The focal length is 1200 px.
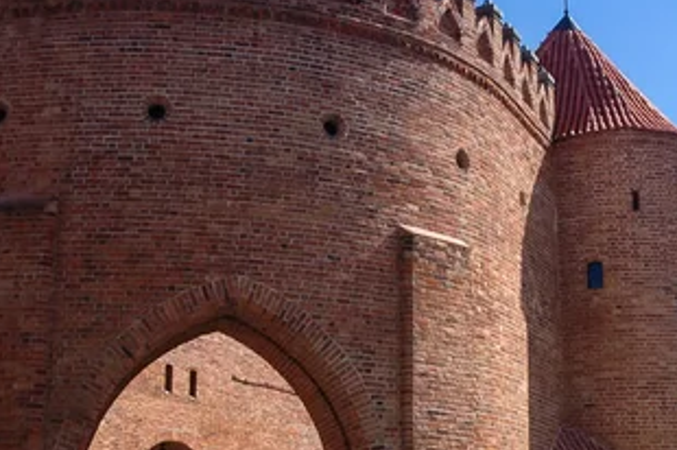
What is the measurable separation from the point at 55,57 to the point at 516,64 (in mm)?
7828

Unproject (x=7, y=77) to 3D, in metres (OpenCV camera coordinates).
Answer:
(-4.38, -1.94, 16.14)

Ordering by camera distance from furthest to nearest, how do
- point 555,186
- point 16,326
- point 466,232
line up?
1. point 555,186
2. point 466,232
3. point 16,326

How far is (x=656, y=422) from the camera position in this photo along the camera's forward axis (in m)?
20.1

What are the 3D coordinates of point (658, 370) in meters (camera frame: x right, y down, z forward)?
(5.48, 2.49, 20.39)

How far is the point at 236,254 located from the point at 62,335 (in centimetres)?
242

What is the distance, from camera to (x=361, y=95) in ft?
55.4

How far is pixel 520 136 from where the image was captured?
20.2 meters

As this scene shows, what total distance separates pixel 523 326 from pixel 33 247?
7.84 m

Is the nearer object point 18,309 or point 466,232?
point 18,309

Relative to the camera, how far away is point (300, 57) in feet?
54.5

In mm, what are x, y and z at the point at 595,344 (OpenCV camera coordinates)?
(4455, 2064, 20697)

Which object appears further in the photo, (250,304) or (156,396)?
(156,396)

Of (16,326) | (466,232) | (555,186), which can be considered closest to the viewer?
(16,326)

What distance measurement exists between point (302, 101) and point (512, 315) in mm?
4870

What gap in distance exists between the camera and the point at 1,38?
16.3 metres

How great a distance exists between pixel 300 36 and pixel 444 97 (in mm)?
2498

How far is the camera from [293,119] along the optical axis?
53.7 feet

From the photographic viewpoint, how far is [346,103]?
16.7m

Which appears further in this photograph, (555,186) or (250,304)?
(555,186)

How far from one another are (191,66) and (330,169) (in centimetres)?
230

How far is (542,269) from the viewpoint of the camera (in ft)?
66.9

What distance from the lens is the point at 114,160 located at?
51.3 feet
